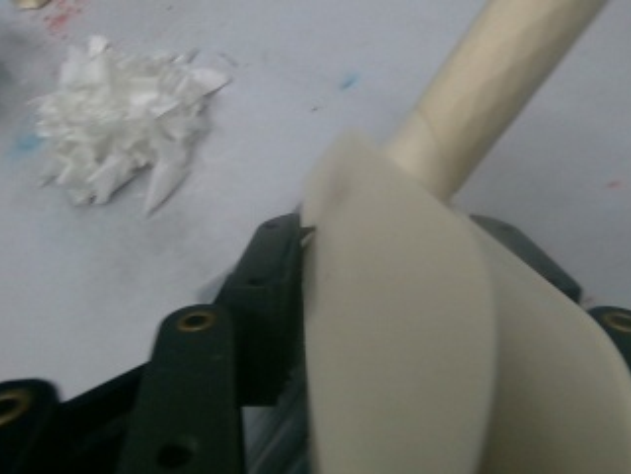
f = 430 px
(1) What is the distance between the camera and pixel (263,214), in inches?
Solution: 7.6 in.
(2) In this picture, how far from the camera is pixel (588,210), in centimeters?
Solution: 14.5 cm.
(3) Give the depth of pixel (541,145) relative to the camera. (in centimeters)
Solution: 16.3 cm.
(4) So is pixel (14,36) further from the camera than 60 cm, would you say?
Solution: No.
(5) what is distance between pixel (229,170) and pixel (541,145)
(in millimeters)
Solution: 141 mm.
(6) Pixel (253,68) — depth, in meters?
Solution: 0.249 m.
